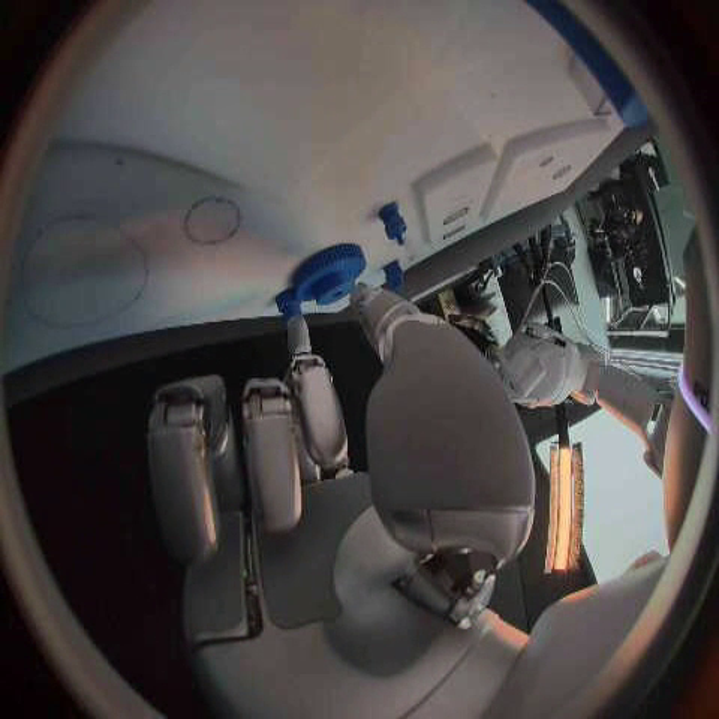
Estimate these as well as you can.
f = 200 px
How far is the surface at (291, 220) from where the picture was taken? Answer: The surface at (291, 220) sits about 8.9 cm away.
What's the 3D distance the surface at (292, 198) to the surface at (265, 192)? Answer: approx 1.4 cm
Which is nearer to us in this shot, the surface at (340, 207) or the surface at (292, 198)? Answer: The surface at (292, 198) sits closer.
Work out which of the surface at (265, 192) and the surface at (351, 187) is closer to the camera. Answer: That would be the surface at (265, 192).
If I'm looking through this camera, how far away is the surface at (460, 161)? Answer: Estimated at 8.4 cm.
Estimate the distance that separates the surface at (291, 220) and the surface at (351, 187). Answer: About 3.2 cm apart.
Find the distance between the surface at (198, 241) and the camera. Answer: Roughly 6.6 cm from the viewpoint.
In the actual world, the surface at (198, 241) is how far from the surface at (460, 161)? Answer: Somewhere around 13.7 cm.
